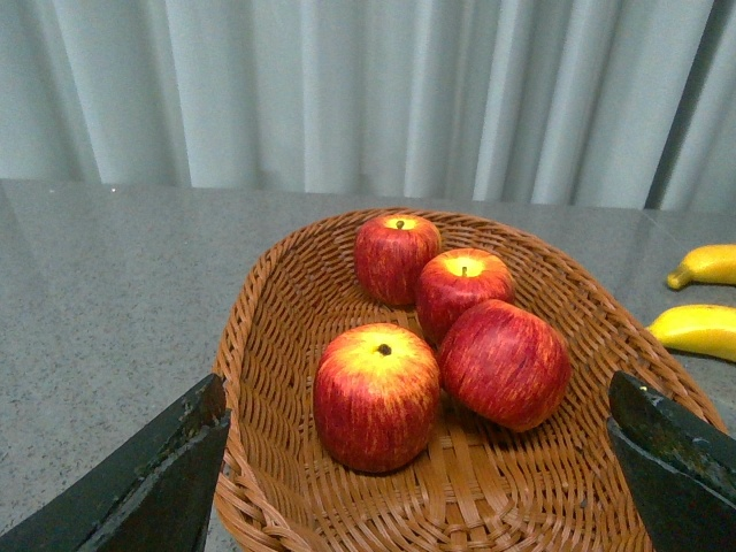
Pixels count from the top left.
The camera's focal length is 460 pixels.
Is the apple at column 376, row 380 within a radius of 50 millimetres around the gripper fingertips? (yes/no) No.
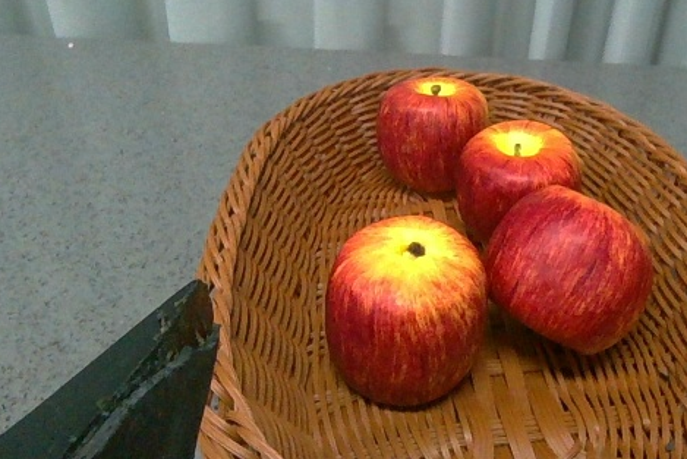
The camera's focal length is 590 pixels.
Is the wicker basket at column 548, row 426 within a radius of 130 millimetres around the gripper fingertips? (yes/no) No.
